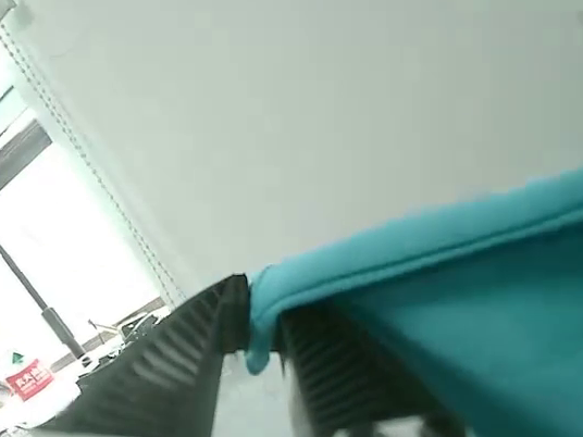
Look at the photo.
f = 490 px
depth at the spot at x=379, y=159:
18.6 inches
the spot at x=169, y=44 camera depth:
19.5 inches
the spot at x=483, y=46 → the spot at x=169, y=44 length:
11.7 inches
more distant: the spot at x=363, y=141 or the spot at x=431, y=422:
the spot at x=363, y=141
